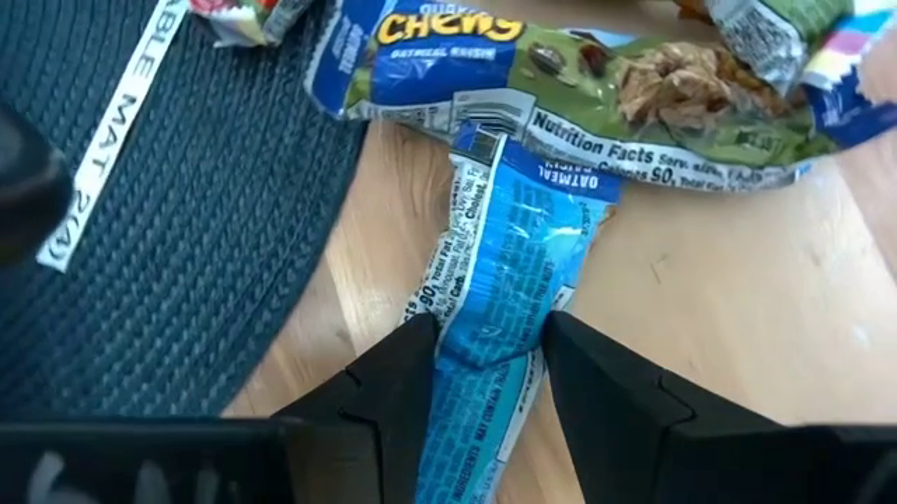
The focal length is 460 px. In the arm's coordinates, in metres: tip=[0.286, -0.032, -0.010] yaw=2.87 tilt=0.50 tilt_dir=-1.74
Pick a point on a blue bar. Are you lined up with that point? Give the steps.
Blue bar: pixel (508, 266)
Spot straight below the gripper: (493, 335)
Error right in the picture ≈ 0.003 m
Error up in the picture ≈ 0.015 m
Picture right, in the arm's axes = (cos(yaw), sin(yaw)) = (cos(2.87), sin(2.87)) = (-0.963, 0.268)
Picture up, in the arm's axes = (-sin(yaw), cos(yaw)) = (-0.268, -0.963)
Move = error right × picture right + error up × picture up = 0.003 × (-0.963, 0.268) + 0.015 × (-0.268, -0.963) = (-0.007, -0.014) m
Goal = tip + move = (0.286, -0.032) + (-0.007, -0.014) = (0.279, -0.046) m
Length of the move = √((-0.007)² + (-0.014)²) = 0.016 m
Lined up (within 0.02 m)? 0.016 < 0.02, so yes
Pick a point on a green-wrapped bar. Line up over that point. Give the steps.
Green-wrapped bar: pixel (615, 84)
Spot straight below the gripper: (493, 335)
Error right in the picture ≈ 0.026 m
Error up in the picture ≈ 0.053 m
Picture right, in the arm's axes = (cos(yaw), sin(yaw)) = (cos(2.87), sin(2.87)) = (-0.963, 0.268)
Picture up, in the arm's axes = (-sin(yaw), cos(yaw)) = (-0.268, -0.963)
Move = error right × picture right + error up × picture up = 0.026 × (-0.963, 0.268) + 0.053 × (-0.268, -0.963) = (-0.039, -0.044) m
Goal = tip + move = (0.286, -0.032) + (-0.039, -0.044) = (0.247, -0.076) m
Length of the move = √((-0.039)² + (-0.044)²) = 0.059 m
Lined up before the move (within 0.02 m)? 0.059 ≥ 0.02, so no
